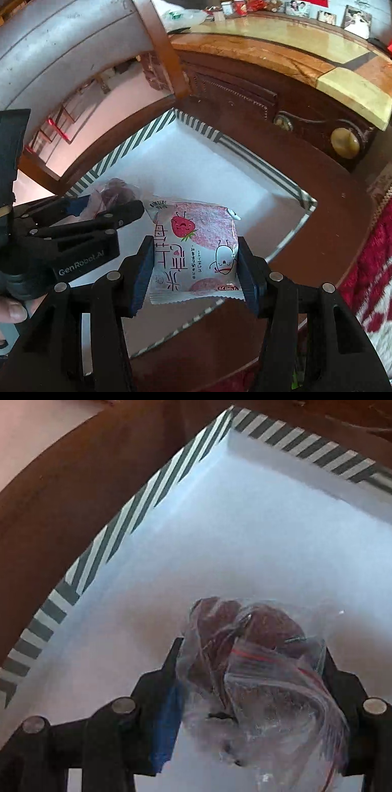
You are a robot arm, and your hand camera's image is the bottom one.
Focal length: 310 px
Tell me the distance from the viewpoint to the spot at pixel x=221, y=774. 4.9 inches
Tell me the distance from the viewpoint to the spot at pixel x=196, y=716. 3.6 inches
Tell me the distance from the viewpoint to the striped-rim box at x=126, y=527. 6.0 inches
